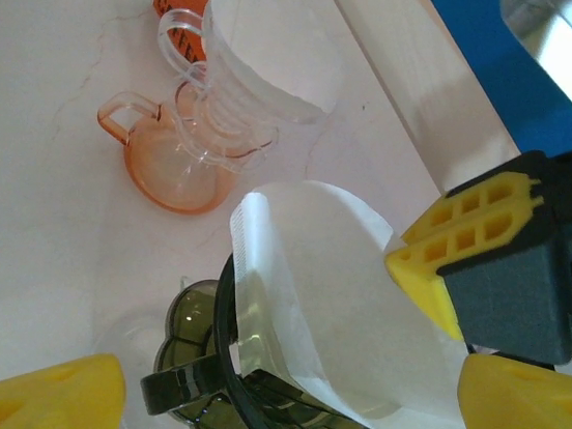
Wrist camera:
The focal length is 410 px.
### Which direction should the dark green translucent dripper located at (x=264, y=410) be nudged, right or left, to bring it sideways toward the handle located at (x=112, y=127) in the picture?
left

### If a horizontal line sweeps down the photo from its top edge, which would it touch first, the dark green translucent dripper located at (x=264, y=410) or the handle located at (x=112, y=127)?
the handle

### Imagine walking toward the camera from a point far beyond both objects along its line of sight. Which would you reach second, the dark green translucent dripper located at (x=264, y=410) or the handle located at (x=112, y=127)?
the dark green translucent dripper

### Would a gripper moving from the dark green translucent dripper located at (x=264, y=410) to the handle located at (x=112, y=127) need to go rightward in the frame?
no

